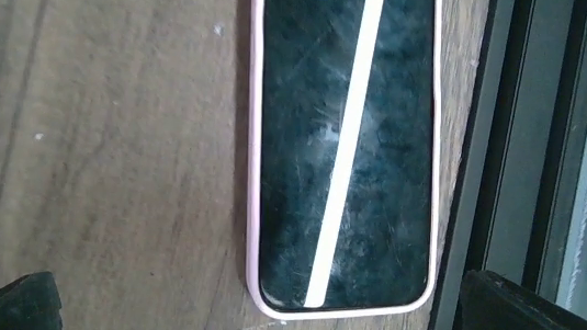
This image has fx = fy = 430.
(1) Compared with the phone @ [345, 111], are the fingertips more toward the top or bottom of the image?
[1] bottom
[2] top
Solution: [1] bottom
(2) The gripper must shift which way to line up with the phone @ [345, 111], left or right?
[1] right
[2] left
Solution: [1] right
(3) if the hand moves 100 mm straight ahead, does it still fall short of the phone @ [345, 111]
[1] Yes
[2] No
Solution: [2] No
